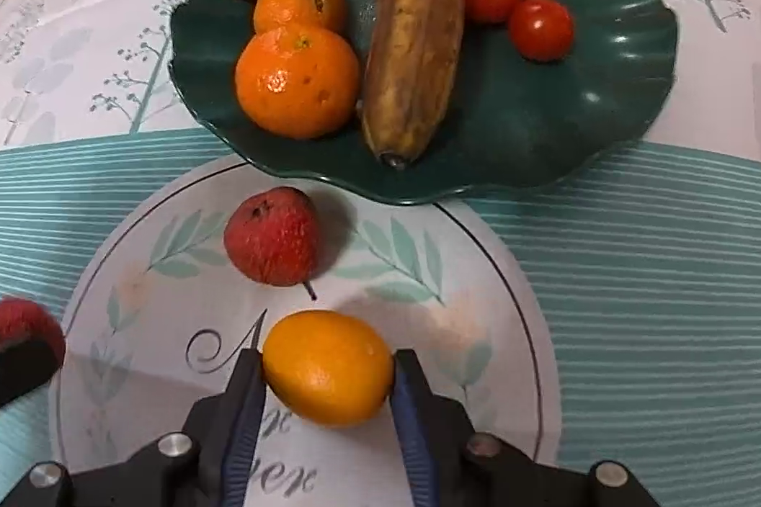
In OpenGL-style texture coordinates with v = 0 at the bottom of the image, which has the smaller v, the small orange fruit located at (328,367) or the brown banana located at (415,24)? the small orange fruit
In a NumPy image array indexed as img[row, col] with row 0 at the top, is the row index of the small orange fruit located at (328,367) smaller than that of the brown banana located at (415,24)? no
